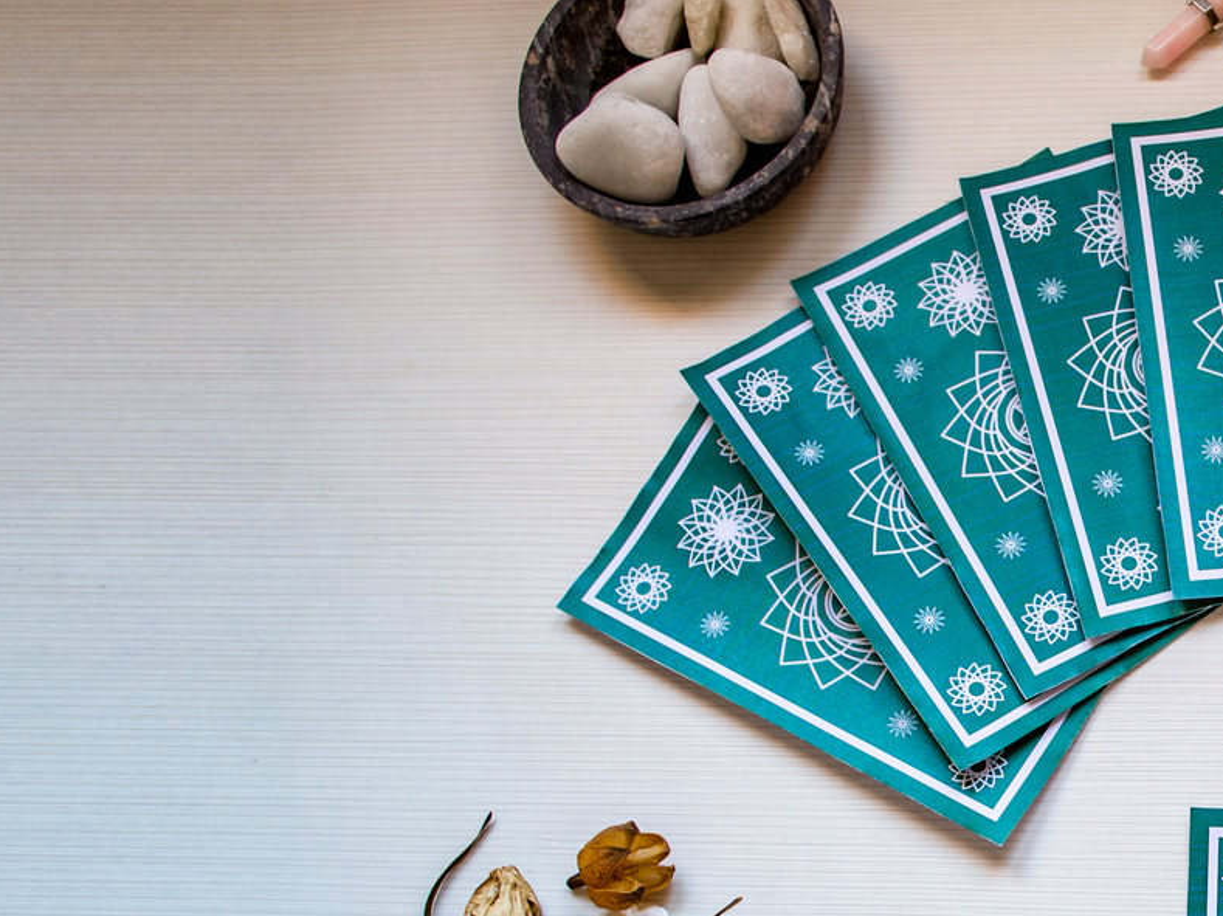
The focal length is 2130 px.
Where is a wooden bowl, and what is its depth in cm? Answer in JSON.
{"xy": [605, 59], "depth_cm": 51.3}
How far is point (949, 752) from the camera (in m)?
0.474
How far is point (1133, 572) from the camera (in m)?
0.479
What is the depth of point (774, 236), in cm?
51.1
